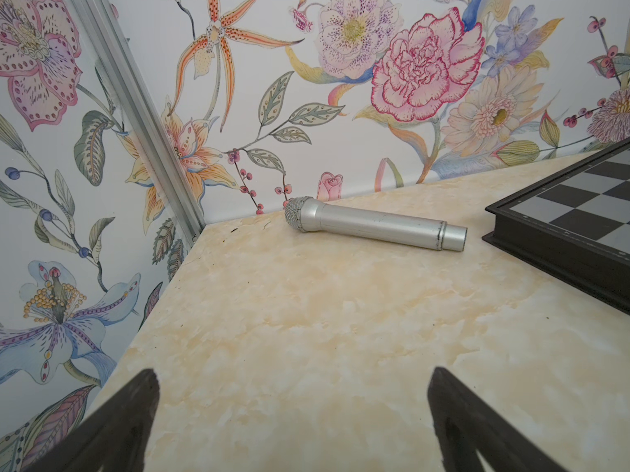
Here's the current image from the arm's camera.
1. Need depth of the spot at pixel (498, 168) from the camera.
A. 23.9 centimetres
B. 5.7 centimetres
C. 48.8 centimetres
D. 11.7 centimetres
C.
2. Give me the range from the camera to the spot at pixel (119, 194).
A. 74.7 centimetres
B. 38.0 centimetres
B.
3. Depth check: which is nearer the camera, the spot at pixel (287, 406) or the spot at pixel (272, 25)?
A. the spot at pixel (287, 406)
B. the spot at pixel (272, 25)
A.
